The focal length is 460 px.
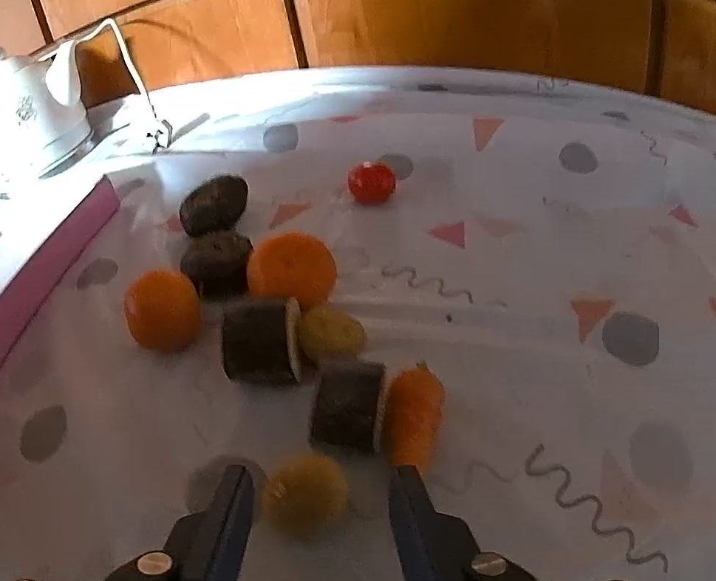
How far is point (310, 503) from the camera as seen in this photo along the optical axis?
0.124 meters

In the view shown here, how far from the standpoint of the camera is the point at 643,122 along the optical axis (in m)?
0.362

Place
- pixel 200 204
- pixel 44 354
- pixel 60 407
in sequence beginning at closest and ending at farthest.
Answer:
pixel 60 407
pixel 44 354
pixel 200 204

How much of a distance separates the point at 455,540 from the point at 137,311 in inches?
6.53

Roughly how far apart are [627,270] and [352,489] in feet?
0.620

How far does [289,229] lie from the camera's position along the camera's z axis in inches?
10.90

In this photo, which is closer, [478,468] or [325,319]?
[478,468]

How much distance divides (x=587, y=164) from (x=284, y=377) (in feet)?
0.862

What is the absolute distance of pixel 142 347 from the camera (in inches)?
7.70

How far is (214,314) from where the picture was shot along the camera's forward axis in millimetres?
218

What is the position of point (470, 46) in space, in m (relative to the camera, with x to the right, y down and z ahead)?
(0.120, -0.258, 0.418)

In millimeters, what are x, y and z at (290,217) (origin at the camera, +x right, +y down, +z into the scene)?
(-43, -47, 286)

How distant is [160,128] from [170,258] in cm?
23.0

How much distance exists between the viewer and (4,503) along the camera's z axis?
139 mm

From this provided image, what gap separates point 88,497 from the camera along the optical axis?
0.143m

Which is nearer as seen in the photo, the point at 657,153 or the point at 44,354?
the point at 44,354

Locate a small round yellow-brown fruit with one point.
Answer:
[306,494]

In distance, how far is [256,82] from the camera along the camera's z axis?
465 millimetres

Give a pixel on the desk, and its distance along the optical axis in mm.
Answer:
(663,299), 202 mm
